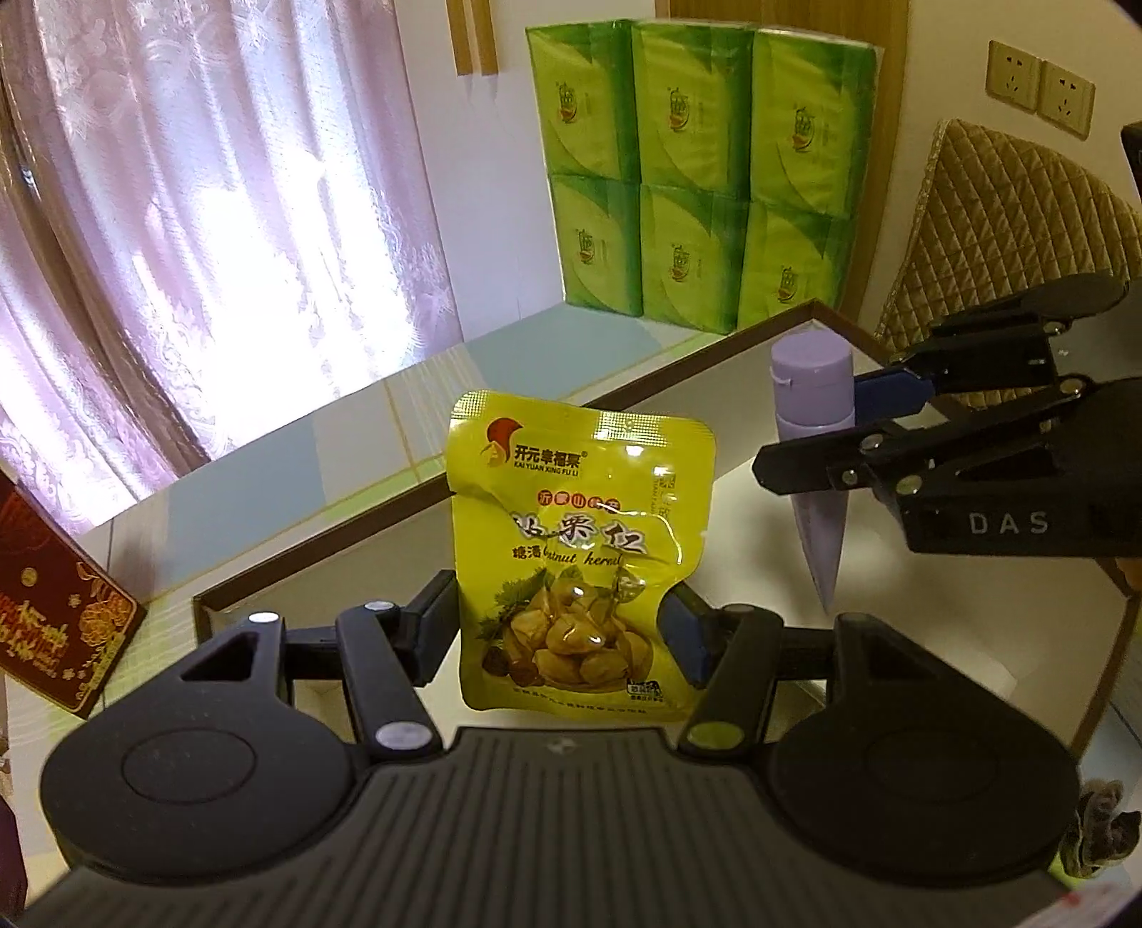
Edge to edge, the yellow snack pouch at [580, 513] spans 0.069 meters.
The estimated distance from the yellow snack pouch at [580, 513] to the purple tube at [811, 365] is 0.085 meters.
